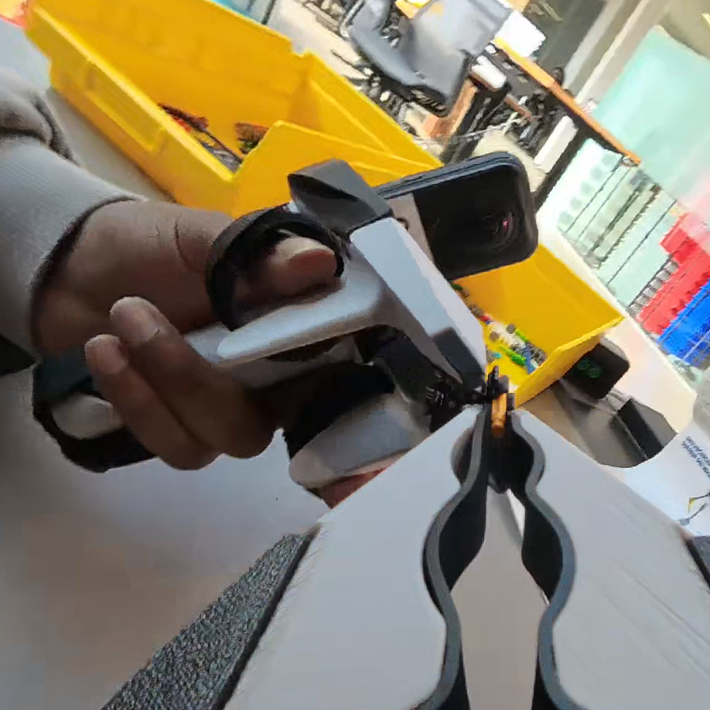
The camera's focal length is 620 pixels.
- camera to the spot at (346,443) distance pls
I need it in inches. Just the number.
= 8
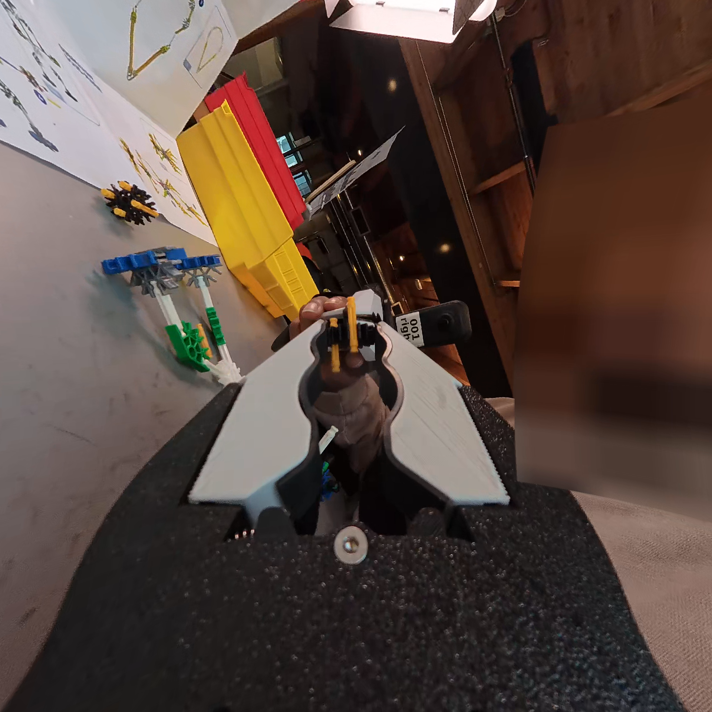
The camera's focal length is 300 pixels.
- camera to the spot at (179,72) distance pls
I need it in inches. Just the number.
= 13
